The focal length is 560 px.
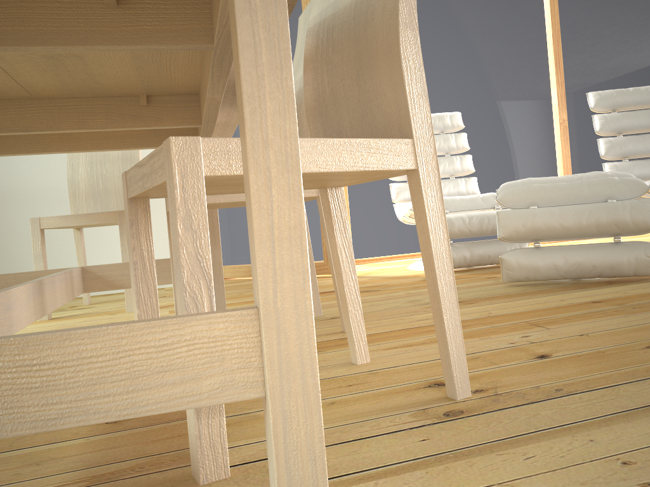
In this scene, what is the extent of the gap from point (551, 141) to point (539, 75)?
52cm

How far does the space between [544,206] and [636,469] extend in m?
1.72

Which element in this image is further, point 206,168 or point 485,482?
point 206,168

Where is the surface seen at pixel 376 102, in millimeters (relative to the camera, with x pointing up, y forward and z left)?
(216, 978, -89)

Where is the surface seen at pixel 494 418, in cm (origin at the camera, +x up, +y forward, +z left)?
(-29, 84, -25)

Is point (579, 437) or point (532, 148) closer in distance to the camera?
point (579, 437)

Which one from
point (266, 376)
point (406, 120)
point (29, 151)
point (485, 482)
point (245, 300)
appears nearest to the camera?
point (266, 376)

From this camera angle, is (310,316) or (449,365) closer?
(310,316)

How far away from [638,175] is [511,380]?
8.76 ft

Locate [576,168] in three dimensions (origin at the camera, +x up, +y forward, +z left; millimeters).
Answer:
(464, 4478, -1998)

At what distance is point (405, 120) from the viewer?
0.91m

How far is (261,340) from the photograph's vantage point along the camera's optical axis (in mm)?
572

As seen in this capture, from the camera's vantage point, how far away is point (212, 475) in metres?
0.71

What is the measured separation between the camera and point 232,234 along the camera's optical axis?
350cm

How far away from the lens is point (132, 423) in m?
0.96

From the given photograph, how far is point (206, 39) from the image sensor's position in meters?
0.95

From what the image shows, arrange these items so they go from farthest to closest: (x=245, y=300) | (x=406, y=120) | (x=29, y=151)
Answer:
(x=245, y=300) > (x=29, y=151) > (x=406, y=120)

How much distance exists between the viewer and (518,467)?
2.24ft

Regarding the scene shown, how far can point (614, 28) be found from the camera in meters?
4.61

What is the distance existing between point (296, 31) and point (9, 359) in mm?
2973

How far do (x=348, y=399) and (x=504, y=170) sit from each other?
363 centimetres

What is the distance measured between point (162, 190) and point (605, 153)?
3059 mm

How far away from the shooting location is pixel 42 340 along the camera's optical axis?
0.53 m
